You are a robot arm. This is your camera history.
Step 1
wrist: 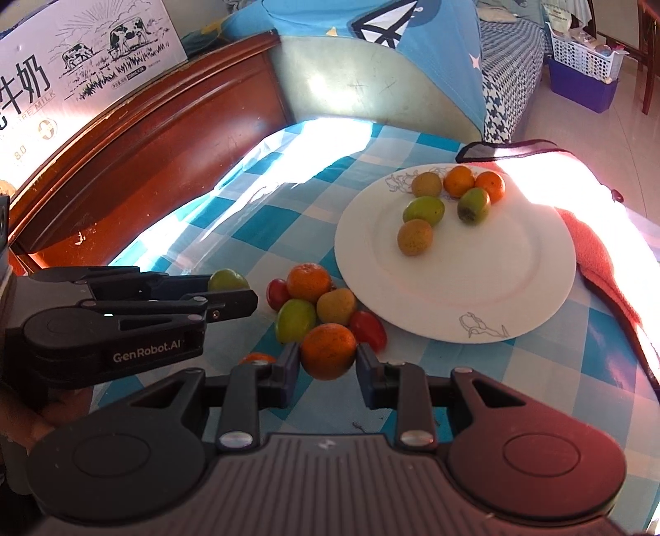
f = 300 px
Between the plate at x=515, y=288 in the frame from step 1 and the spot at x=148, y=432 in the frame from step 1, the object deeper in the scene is the plate at x=515, y=288 in the frame from step 1.
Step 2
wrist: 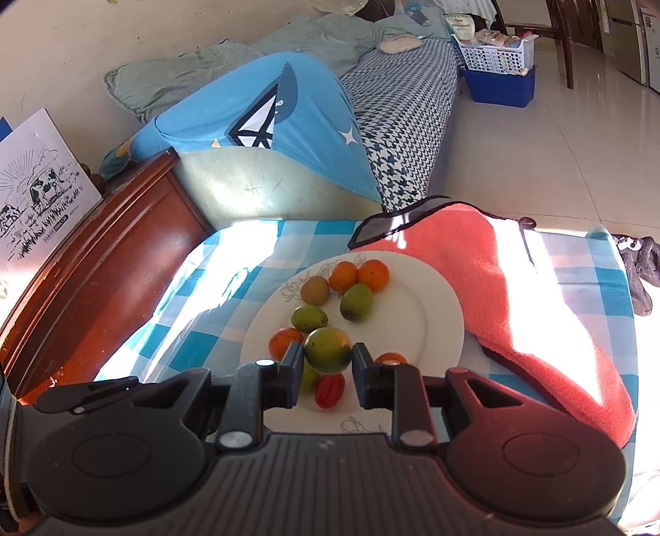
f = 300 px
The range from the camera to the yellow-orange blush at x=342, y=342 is 140 millimeters.
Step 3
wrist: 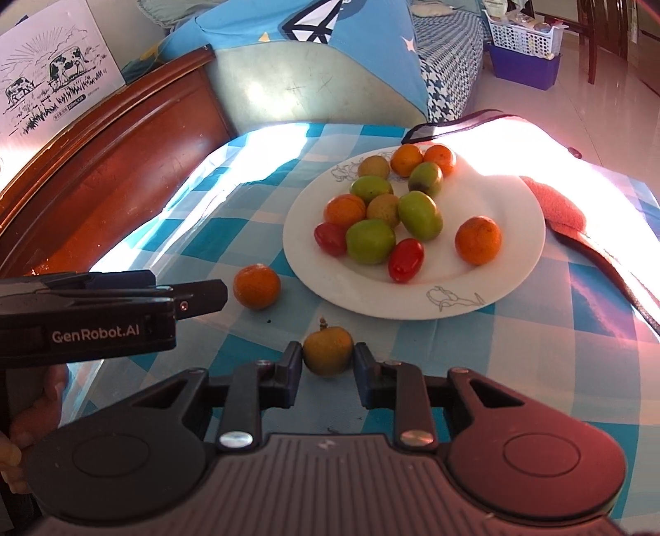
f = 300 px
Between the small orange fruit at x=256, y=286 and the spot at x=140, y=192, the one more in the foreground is the small orange fruit at x=256, y=286.
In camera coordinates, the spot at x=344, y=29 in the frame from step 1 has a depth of 300 millimeters.
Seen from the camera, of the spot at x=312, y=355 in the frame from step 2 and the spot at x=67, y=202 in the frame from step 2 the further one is the spot at x=67, y=202 in the frame from step 2.
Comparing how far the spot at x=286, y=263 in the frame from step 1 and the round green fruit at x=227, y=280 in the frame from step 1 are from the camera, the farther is the spot at x=286, y=263 in the frame from step 1.
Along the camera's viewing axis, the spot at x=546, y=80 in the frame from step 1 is 1130 millimeters out.
